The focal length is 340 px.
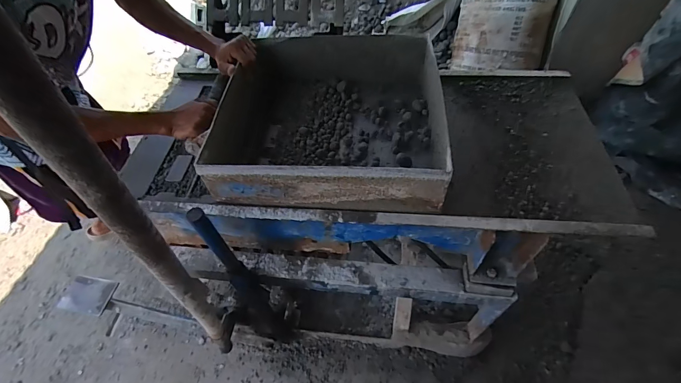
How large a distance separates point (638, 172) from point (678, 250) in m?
0.454

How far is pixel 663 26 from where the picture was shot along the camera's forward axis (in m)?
1.422

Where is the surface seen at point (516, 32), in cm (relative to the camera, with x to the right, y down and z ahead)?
(91.8, -83.0, 175.4)

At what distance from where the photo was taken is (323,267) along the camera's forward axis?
2.862 feet

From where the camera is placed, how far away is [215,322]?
2.959 feet

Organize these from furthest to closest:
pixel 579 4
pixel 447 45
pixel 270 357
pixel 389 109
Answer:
1. pixel 447 45
2. pixel 579 4
3. pixel 270 357
4. pixel 389 109

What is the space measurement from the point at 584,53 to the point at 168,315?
7.258 feet

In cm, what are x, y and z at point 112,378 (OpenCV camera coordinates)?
(-89.0, 73.0, 130.7)

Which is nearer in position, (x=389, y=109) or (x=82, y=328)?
(x=389, y=109)

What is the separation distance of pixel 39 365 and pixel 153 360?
0.491 meters

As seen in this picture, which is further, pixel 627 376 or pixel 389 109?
pixel 627 376

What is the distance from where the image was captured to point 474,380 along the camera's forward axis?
3.992 ft

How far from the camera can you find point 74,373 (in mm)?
1326

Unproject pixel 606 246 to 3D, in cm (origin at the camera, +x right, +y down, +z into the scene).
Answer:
(114.4, 23.8, 144.3)

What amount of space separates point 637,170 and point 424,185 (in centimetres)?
178.2

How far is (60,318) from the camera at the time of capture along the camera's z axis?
57.76 inches

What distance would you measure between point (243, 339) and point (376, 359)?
0.505 m

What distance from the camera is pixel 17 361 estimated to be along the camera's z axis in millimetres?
1392

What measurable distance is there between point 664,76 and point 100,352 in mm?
2691

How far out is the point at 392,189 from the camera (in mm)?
611

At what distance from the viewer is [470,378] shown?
122.0 cm

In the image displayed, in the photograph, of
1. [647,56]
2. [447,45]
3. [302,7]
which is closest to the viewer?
[302,7]

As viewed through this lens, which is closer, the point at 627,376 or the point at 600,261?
the point at 627,376
